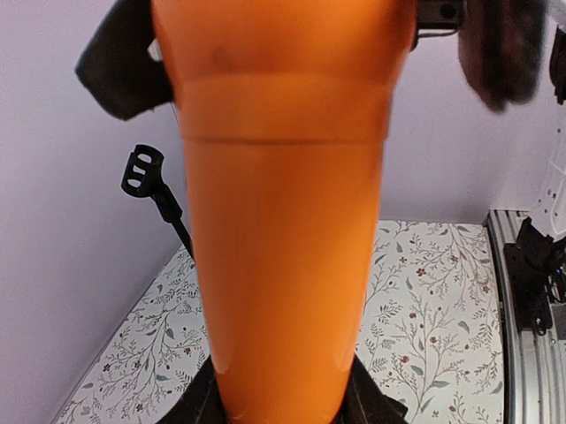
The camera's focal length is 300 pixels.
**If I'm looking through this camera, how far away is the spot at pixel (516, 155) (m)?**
0.499

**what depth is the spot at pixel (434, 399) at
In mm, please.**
321

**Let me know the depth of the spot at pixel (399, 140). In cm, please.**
58.3

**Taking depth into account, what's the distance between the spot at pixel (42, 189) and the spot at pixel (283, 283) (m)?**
0.554

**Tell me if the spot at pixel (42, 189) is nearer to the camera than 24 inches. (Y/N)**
Y

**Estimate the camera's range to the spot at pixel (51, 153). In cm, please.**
42.6

